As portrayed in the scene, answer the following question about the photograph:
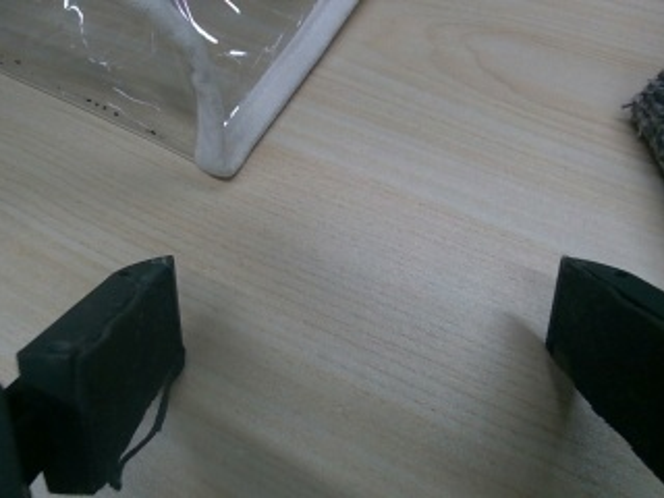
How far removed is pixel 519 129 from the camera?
0.436 ft

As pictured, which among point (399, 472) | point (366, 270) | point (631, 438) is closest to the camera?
point (631, 438)

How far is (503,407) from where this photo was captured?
96mm

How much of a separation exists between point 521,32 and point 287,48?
3.15 inches

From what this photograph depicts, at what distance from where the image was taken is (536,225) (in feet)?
0.385

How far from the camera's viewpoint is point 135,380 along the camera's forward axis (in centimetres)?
7.0

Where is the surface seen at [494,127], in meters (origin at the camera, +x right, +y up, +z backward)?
(0.048, 0.036, -0.133)

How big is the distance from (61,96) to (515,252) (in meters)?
0.141

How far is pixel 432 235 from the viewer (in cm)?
11.6

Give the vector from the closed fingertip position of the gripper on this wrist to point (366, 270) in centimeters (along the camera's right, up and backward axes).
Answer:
(0.2, 0.1, 0.2)

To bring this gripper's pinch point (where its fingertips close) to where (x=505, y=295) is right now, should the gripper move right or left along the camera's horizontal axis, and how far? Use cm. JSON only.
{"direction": "right", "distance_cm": 3.5}

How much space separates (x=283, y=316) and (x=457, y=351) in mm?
40

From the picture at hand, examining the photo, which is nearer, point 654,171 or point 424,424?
point 424,424

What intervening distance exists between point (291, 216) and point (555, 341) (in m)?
0.068

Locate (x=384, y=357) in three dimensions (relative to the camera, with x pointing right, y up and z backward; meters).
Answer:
(0.012, -0.024, -0.101)

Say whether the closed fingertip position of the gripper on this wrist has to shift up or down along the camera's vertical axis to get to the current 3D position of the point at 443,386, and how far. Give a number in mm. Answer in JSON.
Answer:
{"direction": "down", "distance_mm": 23}

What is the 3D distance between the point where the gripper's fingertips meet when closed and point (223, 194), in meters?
0.043

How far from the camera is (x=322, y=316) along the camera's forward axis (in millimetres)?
105

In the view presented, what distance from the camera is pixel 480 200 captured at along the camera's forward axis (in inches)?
4.76

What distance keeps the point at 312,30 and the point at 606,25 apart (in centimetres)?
10.1

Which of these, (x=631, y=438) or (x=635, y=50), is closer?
(x=631, y=438)

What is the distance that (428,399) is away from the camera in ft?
0.317

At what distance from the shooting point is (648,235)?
0.382 feet

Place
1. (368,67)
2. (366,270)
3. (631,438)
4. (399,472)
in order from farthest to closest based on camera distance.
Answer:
1. (368,67)
2. (366,270)
3. (399,472)
4. (631,438)

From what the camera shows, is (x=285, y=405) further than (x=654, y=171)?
No

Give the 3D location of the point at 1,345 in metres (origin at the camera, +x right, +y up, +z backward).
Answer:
(-0.076, -0.022, -0.101)

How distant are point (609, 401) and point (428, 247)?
52mm
